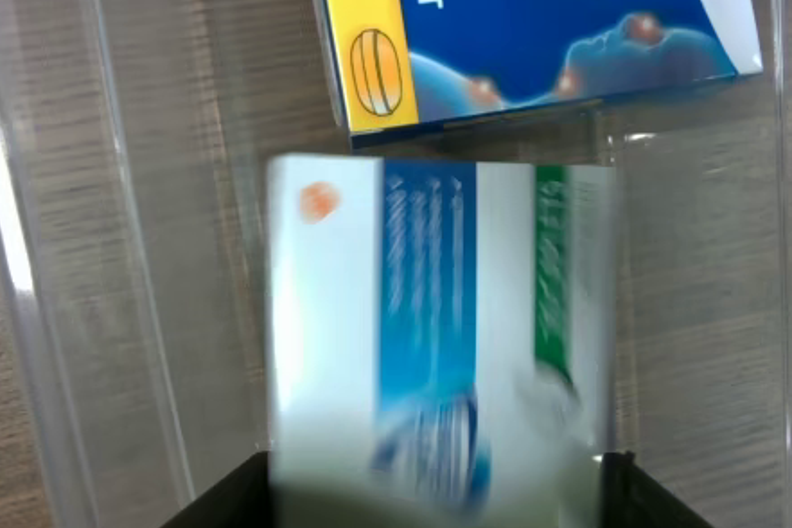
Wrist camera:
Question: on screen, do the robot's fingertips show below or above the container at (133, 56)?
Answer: Below.

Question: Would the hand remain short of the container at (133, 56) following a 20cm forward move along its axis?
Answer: No.

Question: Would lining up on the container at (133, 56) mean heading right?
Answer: No.

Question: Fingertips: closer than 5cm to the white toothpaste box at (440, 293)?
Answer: Yes.

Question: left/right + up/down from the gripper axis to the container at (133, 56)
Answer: 8.2cm to the left / 5.7cm up.

